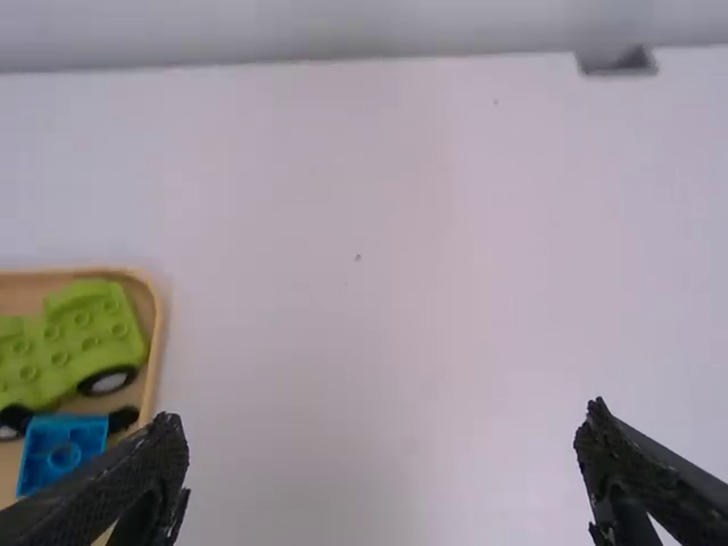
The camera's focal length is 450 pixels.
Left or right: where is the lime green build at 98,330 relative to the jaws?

left

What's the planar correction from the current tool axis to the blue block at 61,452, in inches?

left by 6.0 in, then down by 3.9 in

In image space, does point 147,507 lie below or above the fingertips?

below

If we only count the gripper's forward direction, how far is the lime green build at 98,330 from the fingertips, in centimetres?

13.4 cm

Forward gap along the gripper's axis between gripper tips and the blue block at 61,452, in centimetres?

8.6 cm

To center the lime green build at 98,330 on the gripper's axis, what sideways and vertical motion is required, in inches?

left by 6.0 in, then down by 2.4 in

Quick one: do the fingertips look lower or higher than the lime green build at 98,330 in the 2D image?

lower

